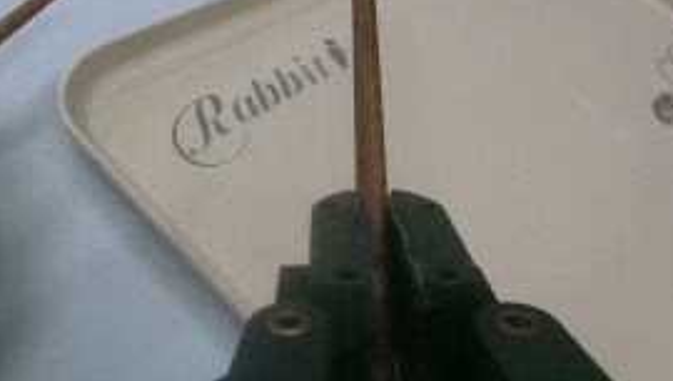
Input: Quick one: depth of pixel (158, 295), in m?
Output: 0.171 m.
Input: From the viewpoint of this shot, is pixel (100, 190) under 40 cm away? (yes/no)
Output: Yes.
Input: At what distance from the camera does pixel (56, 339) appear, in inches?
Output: 6.1 in.
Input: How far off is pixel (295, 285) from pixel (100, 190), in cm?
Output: 12.9 cm.
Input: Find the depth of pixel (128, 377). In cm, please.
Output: 15.5 cm.
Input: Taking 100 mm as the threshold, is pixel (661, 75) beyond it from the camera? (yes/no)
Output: Yes.
